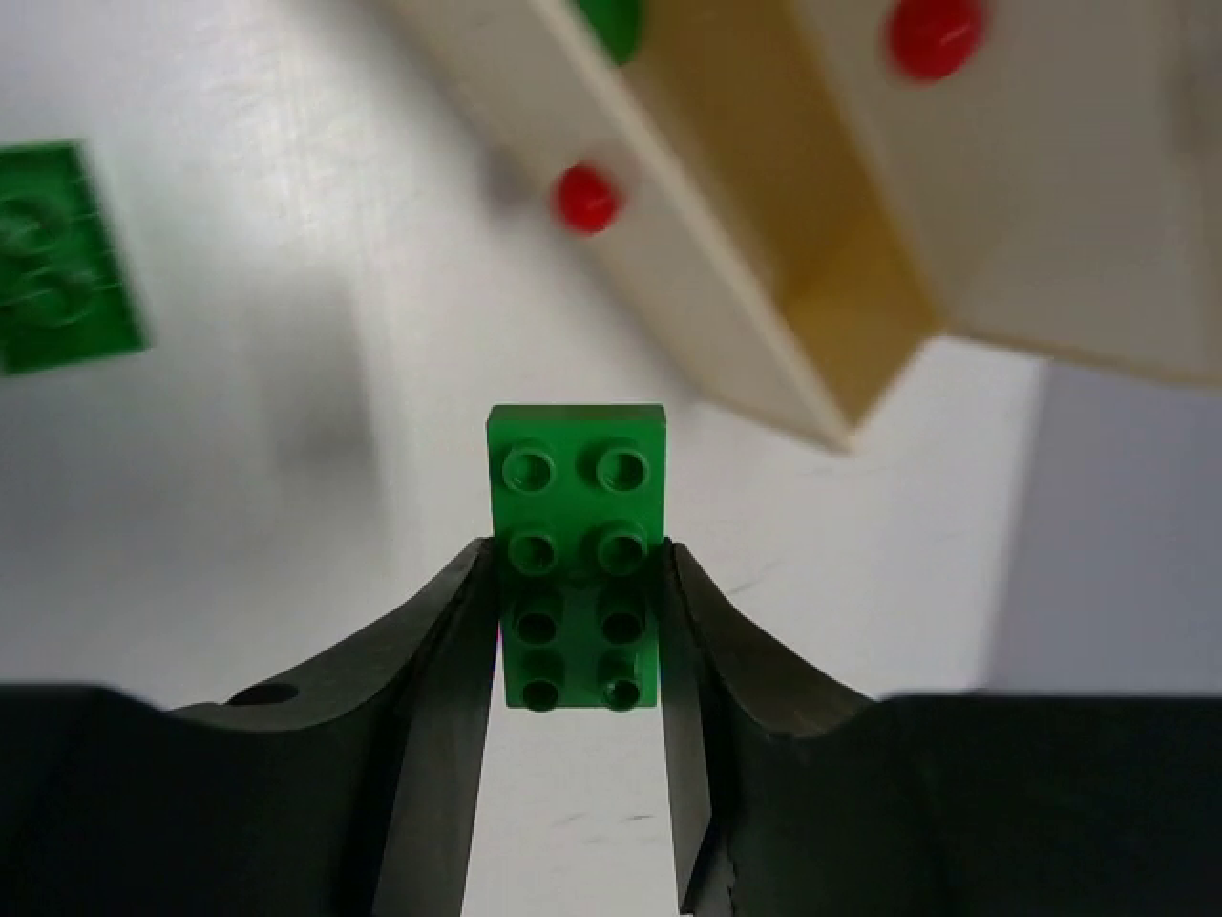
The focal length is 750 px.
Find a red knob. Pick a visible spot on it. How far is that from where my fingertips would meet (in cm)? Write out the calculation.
Where the fingertips would meet: pixel (579, 553), depth ≈ 14.9 cm
Red knob: pixel (587, 197), depth ≈ 19.8 cm
Forward = object depth - fingertip depth = 19.8 - 14.9 = 4.9 cm
Right of the fingertips ≈ 0.0 cm
Down from the fingertips ≈ -8.9 cm
Total distance = sqrt(forward^2 + right^2 + down^2) = sqrt(4.9^2 + 0.0^2 + (-8.9)^2) = 10.2 cm
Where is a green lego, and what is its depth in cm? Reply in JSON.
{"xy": [577, 554], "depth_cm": 13.9}
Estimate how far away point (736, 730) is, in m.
0.061
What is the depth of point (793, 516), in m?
0.371
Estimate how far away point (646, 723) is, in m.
0.359
